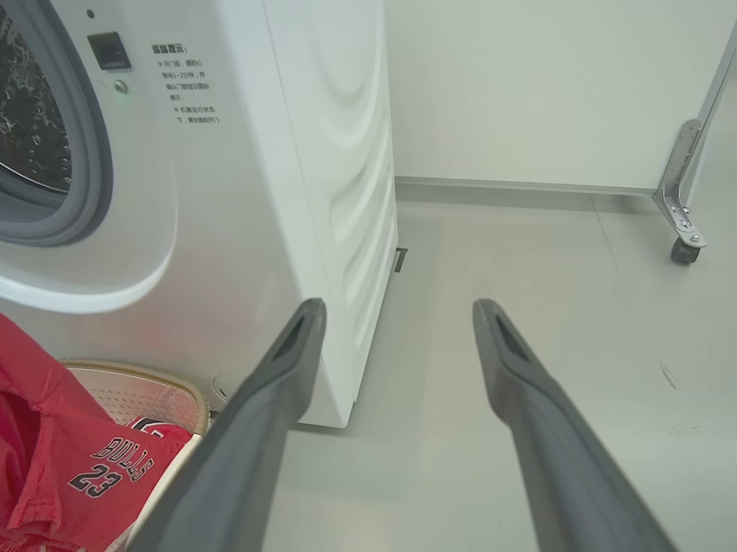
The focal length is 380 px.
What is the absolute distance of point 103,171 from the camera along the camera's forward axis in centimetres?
32.5

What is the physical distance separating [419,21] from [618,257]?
0.628 m

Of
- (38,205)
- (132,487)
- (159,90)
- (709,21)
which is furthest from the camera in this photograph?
(709,21)

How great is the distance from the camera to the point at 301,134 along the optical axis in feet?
1.076

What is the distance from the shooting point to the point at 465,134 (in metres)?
0.848

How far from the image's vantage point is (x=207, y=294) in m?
0.369

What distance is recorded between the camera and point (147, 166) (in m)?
0.314

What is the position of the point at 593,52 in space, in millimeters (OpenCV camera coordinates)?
(424, -424, 705)

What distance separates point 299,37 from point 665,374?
2.204 feet

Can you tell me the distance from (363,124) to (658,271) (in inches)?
26.08

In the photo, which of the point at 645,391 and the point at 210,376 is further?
the point at 645,391

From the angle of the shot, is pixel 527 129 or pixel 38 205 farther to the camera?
pixel 527 129

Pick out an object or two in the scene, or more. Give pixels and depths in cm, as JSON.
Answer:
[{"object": "castor", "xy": [679, 250], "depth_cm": 73.4}]

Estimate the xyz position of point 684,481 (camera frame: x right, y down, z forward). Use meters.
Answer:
(0.402, 0.260, 0.428)

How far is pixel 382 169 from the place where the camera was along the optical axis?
0.676 meters

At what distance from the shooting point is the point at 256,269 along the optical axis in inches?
13.20

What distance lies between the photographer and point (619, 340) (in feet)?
2.007

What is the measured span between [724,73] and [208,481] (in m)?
1.021
